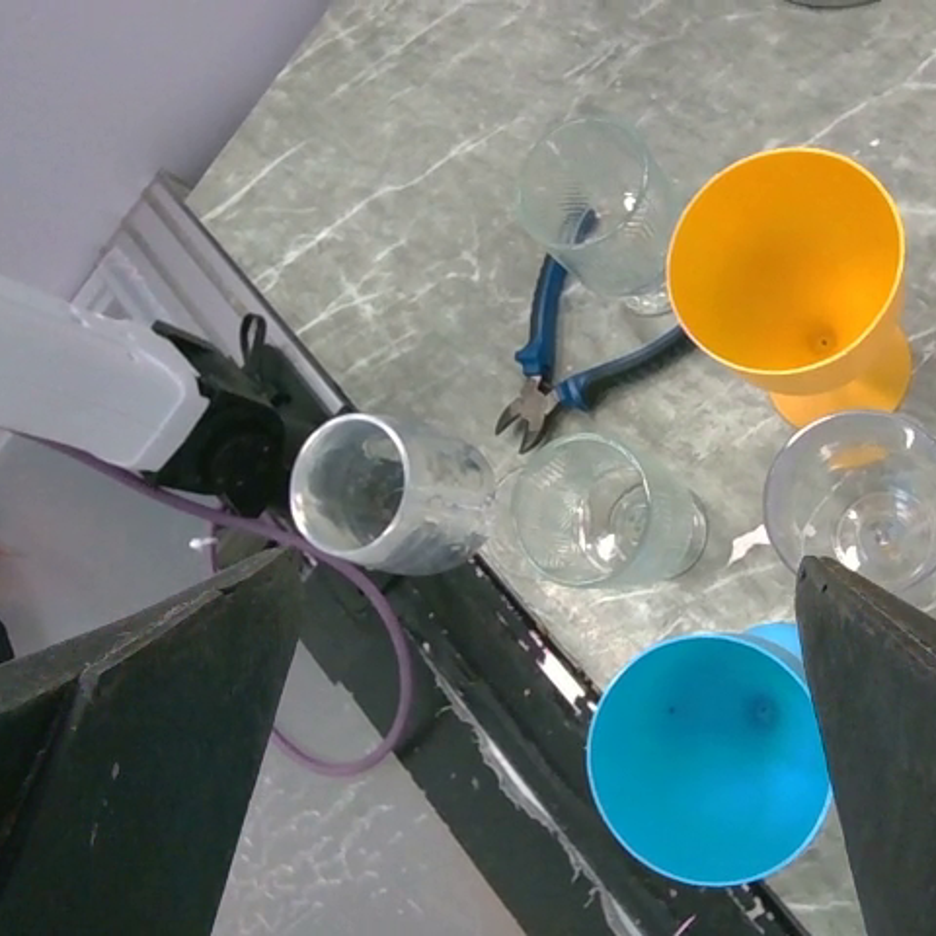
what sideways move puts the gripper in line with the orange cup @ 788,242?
3.7 in right
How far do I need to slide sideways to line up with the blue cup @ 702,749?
2.3 in right
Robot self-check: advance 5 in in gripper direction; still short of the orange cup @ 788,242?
yes
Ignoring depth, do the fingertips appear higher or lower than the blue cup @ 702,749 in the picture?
higher
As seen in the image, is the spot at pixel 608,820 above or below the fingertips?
below
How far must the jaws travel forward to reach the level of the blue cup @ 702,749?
2.2 in
